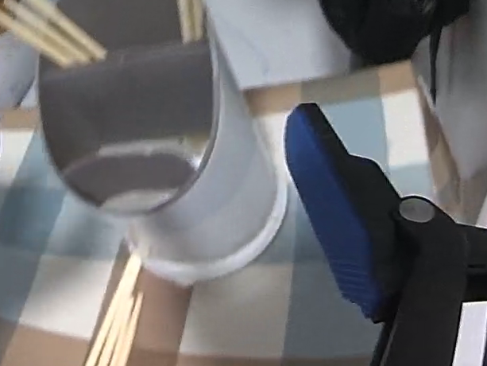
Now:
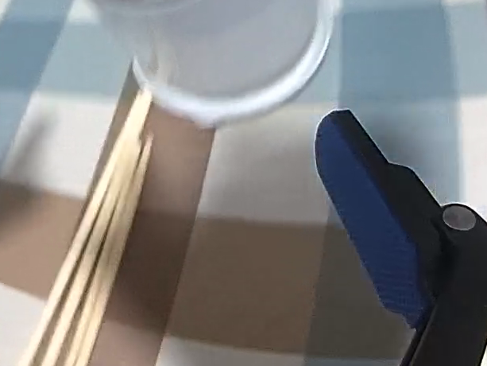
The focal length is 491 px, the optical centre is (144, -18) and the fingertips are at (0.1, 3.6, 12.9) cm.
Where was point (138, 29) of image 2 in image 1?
[121, 229]
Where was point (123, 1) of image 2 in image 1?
[106, 215]
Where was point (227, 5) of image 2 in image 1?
[193, 206]
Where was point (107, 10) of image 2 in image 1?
[97, 212]
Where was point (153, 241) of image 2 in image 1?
out of view
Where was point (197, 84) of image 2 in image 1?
[175, 256]
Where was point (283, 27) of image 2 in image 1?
[244, 209]
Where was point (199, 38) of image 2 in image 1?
[173, 230]
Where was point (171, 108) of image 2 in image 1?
[157, 272]
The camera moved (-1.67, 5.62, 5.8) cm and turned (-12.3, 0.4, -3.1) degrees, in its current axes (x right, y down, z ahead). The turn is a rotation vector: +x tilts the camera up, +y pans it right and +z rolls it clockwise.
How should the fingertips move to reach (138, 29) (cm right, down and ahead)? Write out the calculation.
Same point in image 1: (121, 229)
Lens distortion: too large to triangulate
Depth ≈ 20.8 cm
Right of the camera = (x - centre x) · depth / focal length = (138 - 144) · 20.8 / 491 = -0.3 cm
Down from the camera = (y - centre y) · depth / focal length = (29 - (-18)) · 20.8 / 491 = 2.0 cm
From the fingertips = (right, down, depth) - fingertips = (-0.3, 2.0, 20.8) - (0.1, 3.6, 12.9) = (-0.4, -1.6, 7.9) cm
Would closing now pinch that exact spot? no
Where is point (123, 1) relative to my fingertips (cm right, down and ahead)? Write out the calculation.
Same point in image 1: (106, 215)
Lens distortion: too large to triangulate
Depth ≈ 19.3 cm
Right of the camera = (x - centre x) · depth / focal length = (123 - 144) · 19.3 / 491 = -0.8 cm
Down from the camera = (y - centre y) · depth / focal length = (1 - (-18)) · 19.3 / 491 = 0.7 cm
From the fingertips = (right, down, depth) - fingertips = (-0.8, 0.7, 19.3) - (0.1, 3.6, 12.9) = (-0.9, -2.9, 6.4) cm
Would closing now pinch that exact spot? no
